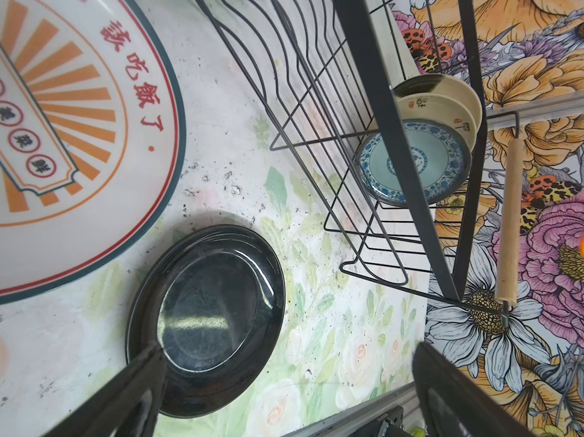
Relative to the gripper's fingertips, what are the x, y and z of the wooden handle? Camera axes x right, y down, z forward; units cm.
(25.2, 0.0, 19.7)
